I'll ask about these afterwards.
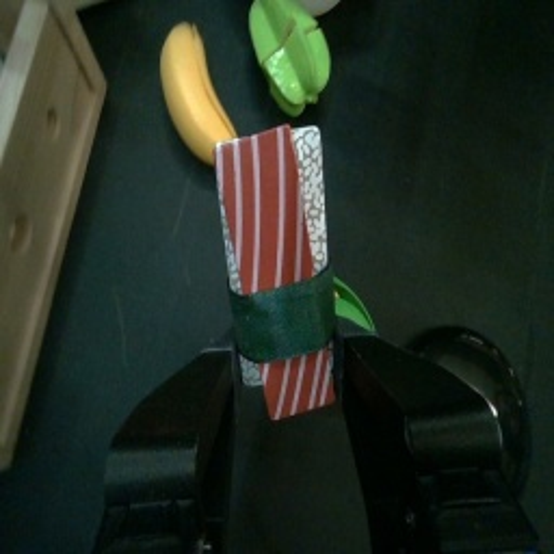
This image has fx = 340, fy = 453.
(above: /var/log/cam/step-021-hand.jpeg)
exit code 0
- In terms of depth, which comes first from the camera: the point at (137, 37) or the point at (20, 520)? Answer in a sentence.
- Looking at the point at (137, 37) and the point at (20, 520), what sits nearer the lens is the point at (20, 520).
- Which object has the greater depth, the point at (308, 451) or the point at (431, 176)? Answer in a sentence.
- When the point at (308, 451) and the point at (431, 176) are compared by camera distance, the farther is the point at (431, 176).
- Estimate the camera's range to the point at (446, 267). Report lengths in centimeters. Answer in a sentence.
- The image puts the point at (446, 267) at a depth of 27.2 cm.
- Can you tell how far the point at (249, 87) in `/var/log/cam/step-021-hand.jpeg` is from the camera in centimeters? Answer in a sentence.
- The point at (249, 87) in `/var/log/cam/step-021-hand.jpeg` sits 27.5 cm from the camera.
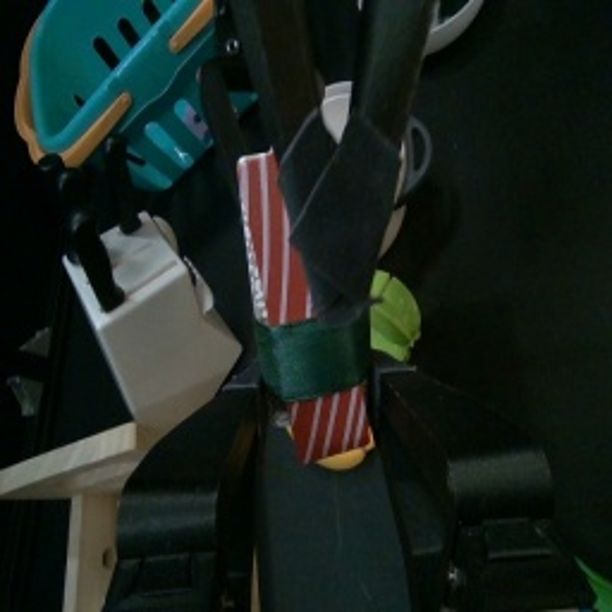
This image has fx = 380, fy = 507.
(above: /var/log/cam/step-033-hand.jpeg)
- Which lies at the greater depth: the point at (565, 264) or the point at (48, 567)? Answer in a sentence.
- Comparing the point at (565, 264) with the point at (48, 567), the object at greater depth is the point at (48, 567).
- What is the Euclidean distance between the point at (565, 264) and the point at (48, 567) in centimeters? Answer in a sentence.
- As the crow flies, the point at (565, 264) to the point at (48, 567) is 52.3 cm.
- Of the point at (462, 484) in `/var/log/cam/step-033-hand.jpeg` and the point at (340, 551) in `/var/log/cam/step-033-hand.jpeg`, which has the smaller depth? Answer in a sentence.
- Between the point at (462, 484) in `/var/log/cam/step-033-hand.jpeg` and the point at (340, 551) in `/var/log/cam/step-033-hand.jpeg`, the one more in the foreground is the point at (462, 484) in `/var/log/cam/step-033-hand.jpeg`.
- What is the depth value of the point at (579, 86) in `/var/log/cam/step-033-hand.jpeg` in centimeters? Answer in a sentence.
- The distance between the lens and the point at (579, 86) in `/var/log/cam/step-033-hand.jpeg` is 29.5 cm.
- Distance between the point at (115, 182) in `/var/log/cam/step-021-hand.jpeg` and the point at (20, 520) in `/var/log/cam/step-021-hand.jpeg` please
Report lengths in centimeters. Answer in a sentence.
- From the point at (115, 182) in `/var/log/cam/step-021-hand.jpeg` to the point at (20, 520) in `/var/log/cam/step-021-hand.jpeg` it is 18.2 cm.
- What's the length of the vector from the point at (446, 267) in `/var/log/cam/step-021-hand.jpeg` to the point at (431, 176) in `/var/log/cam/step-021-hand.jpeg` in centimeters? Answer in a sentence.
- The 3D distance between the point at (446, 267) in `/var/log/cam/step-021-hand.jpeg` and the point at (431, 176) in `/var/log/cam/step-021-hand.jpeg` comes to 5.9 cm.
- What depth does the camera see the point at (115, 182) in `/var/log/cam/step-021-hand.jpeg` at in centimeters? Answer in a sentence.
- The estimated depth of the point at (115, 182) in `/var/log/cam/step-021-hand.jpeg` from the camera is 25.4 cm.
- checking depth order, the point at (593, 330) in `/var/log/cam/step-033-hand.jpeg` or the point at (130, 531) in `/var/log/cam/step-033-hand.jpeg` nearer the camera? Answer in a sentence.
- Out of the point at (593, 330) in `/var/log/cam/step-033-hand.jpeg` and the point at (130, 531) in `/var/log/cam/step-033-hand.jpeg`, closest to the camera is the point at (130, 531) in `/var/log/cam/step-033-hand.jpeg`.
